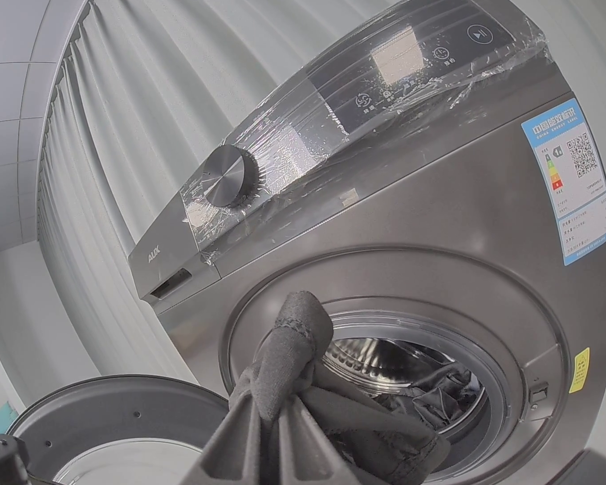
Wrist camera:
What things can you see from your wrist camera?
I can see a grey front-loading washing machine with its door open, dark fabric in my gripper and in the drum, stickers on the machine's front, and pale curtains behind it.
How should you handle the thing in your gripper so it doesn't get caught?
Keep a firm grip on the fabric and move it slowly, keeping its loose folds clear of the rim and latch.
Taking depth into account, what's the distance between the cloth near (295, 331) and the point at (197, 300)? In cm, please. No need to be exact. Digits only.
25
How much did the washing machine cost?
I can't tell from the photo.
